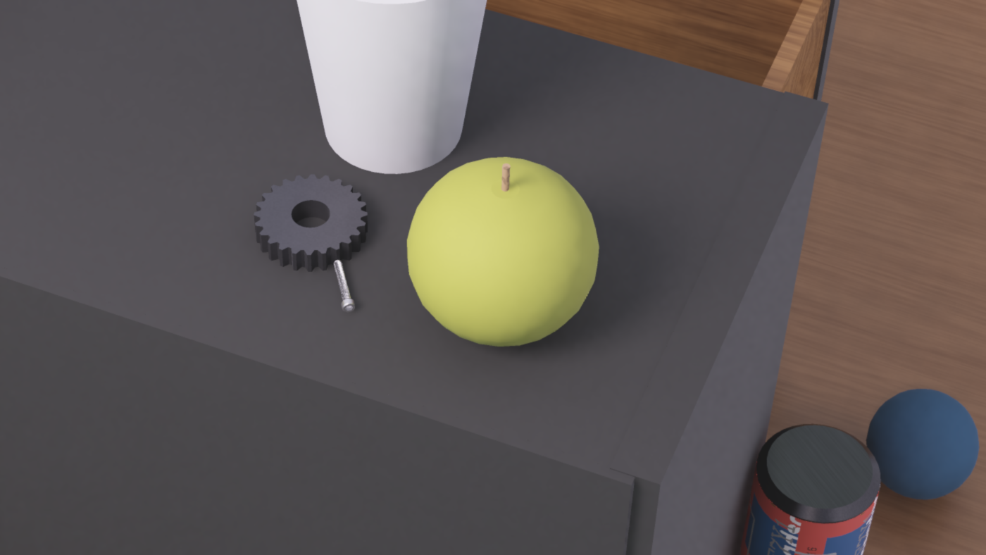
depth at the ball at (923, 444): 104.3 cm
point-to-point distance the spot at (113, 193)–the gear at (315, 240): 8.1 cm
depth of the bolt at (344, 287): 74.1 cm
